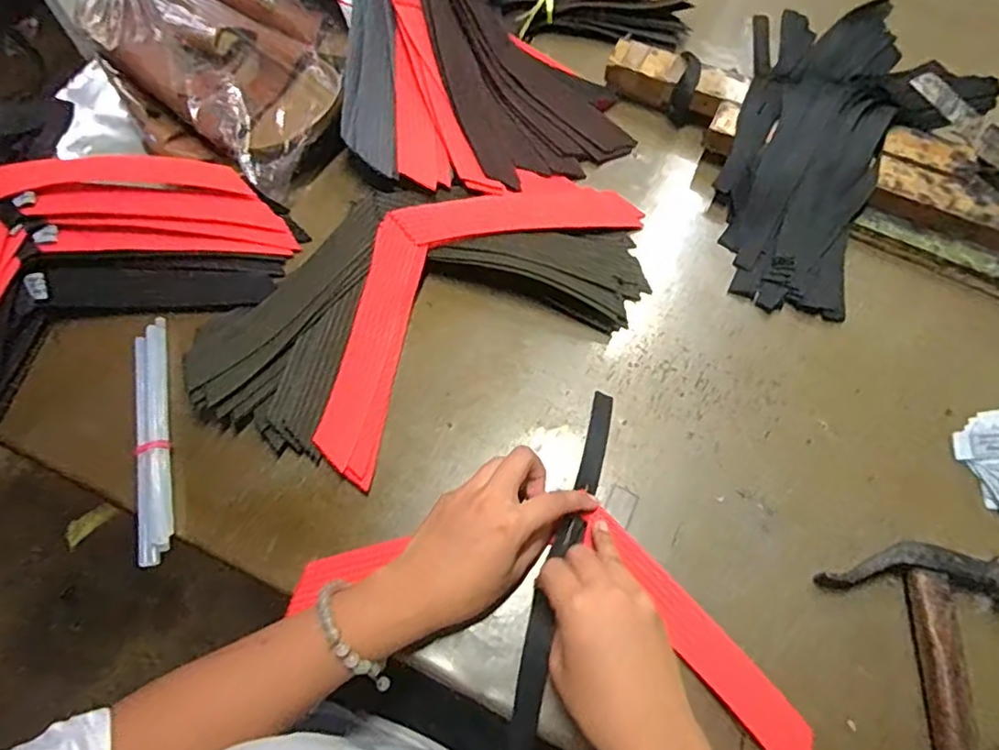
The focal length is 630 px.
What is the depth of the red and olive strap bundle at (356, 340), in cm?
50.0
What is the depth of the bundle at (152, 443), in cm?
46.1
